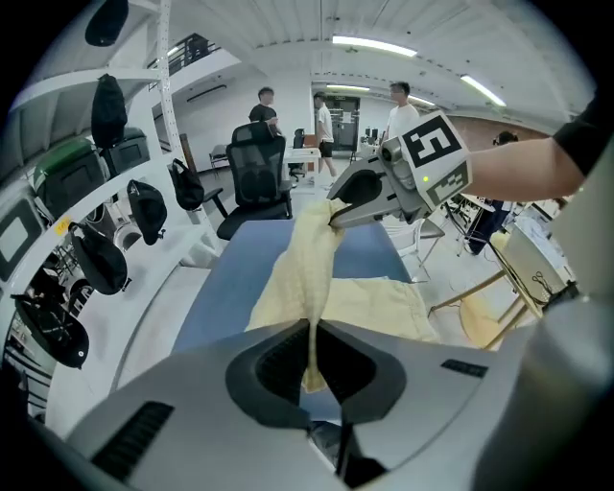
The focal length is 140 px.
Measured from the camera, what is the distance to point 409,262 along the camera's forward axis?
126.6 cm

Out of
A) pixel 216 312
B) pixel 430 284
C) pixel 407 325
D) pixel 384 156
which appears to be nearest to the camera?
pixel 384 156

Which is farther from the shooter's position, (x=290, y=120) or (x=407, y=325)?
(x=290, y=120)

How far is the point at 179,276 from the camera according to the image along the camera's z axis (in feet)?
3.131

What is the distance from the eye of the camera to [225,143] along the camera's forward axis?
3006 mm

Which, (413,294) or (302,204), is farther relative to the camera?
(302,204)

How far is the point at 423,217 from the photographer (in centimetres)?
16.1

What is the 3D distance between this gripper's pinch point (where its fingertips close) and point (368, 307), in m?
0.256

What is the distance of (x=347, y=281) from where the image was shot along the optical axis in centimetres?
36.2

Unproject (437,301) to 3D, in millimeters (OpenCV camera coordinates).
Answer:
(1087, 453, 940)

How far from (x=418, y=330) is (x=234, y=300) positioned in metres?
0.452

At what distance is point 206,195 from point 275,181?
571mm

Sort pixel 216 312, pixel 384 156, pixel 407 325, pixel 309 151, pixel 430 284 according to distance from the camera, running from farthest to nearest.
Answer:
pixel 309 151 → pixel 430 284 → pixel 216 312 → pixel 407 325 → pixel 384 156

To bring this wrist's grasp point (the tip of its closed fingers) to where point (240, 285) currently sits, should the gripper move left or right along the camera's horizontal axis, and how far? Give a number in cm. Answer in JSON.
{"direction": "left", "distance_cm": 20.0}

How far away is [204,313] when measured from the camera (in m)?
0.308

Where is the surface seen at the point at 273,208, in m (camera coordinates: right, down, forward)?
(-0.295, -0.332, 1.172)

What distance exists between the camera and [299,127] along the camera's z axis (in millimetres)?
3082

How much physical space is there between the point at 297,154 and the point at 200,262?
5.137 ft

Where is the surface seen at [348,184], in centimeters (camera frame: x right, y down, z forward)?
(5.9, -9.4, 20.1)

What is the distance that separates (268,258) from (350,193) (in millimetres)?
331

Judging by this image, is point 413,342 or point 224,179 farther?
point 224,179

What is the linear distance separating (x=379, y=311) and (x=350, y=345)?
0.291 m

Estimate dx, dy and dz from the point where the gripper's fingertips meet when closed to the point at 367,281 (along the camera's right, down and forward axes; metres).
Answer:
(0.145, 0.034, 0.246)

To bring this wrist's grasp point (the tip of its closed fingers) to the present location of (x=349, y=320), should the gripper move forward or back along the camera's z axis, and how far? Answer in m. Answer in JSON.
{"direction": "forward", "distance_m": 0.183}

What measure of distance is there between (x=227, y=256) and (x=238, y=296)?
0.178 metres

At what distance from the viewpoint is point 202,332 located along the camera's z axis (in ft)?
0.885

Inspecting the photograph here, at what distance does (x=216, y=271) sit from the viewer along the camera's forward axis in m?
0.411
